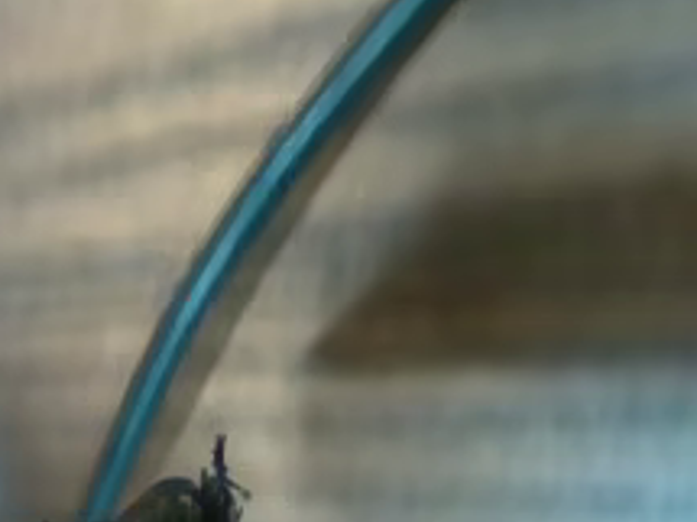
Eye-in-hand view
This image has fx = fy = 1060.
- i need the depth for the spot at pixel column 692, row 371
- About 95 millimeters from the camera.
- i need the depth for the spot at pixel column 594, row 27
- About 90 millimeters from the camera.
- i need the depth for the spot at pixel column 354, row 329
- About 112 millimeters from the camera.
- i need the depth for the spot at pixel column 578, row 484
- About 104 millimeters from the camera.
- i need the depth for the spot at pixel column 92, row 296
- About 129 millimeters from the camera.
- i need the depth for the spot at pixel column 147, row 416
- About 131 millimeters from the camera.
